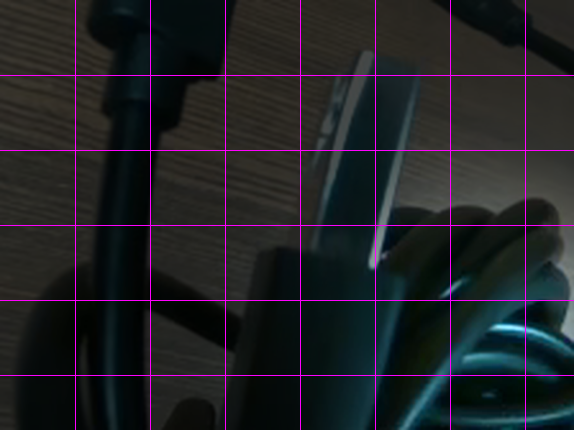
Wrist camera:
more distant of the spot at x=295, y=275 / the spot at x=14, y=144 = The spot at x=14, y=144
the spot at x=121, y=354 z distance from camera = 77 mm
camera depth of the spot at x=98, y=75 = 266 mm
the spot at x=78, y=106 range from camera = 263 mm
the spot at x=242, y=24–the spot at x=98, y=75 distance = 56 mm
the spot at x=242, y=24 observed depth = 289 mm
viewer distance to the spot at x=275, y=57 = 294 mm
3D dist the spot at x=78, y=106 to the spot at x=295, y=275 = 203 mm
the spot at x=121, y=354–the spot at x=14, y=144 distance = 193 mm
